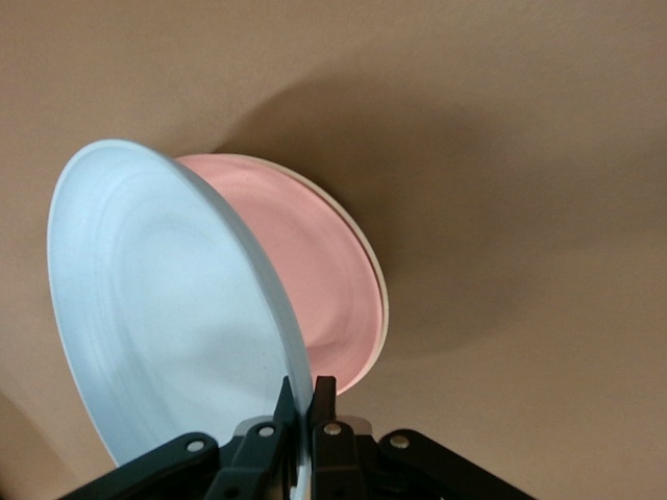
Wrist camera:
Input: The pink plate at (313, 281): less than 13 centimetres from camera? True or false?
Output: False
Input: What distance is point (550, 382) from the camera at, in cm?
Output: 27.6 centimetres
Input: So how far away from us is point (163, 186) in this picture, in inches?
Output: 7.1 inches
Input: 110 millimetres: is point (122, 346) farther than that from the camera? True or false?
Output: True
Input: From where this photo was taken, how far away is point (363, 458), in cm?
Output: 10.8 centimetres
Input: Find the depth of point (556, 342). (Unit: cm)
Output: 26.3 centimetres
